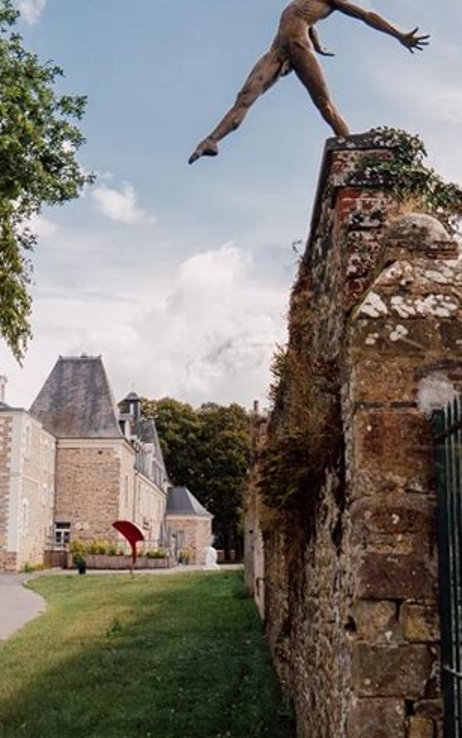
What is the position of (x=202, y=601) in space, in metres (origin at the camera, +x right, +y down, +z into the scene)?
(-0.60, 4.86, 19.93)

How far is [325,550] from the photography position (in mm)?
5806

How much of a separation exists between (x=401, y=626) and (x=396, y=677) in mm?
220

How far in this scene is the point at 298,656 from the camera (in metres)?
7.66

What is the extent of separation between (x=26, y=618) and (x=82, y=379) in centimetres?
3019

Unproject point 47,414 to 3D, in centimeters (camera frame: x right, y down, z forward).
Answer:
(-934, 228, 4815)

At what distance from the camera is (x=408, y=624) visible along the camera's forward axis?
14.1 feet

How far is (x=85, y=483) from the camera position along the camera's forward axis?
4722 cm

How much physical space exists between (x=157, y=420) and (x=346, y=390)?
6145 centimetres

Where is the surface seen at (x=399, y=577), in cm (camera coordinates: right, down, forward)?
(76, 94, 430)

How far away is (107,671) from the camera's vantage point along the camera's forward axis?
1131cm

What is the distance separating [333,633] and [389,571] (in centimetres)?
125

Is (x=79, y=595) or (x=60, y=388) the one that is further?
(x=60, y=388)

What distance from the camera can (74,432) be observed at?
47716 millimetres

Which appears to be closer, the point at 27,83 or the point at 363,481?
the point at 363,481

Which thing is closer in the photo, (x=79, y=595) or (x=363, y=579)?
(x=363, y=579)

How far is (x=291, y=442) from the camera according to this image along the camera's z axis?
6125 millimetres

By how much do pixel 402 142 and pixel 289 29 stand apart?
1.65m

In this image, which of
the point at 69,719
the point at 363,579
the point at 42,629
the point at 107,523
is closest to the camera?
the point at 363,579

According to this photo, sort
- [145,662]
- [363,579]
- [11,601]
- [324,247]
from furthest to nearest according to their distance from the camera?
[11,601], [145,662], [324,247], [363,579]

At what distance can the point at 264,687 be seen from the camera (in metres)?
9.68

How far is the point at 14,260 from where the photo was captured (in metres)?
14.3

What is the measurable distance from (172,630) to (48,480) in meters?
32.0
